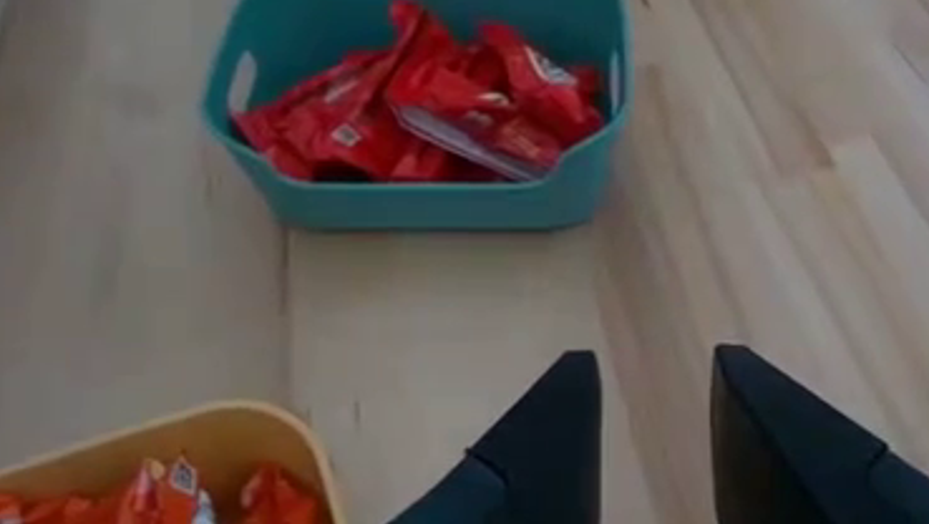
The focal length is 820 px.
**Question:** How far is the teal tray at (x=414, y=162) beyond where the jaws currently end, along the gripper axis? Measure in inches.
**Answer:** 8 in.

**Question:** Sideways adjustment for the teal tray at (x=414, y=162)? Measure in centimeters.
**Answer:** 6 cm to the left.

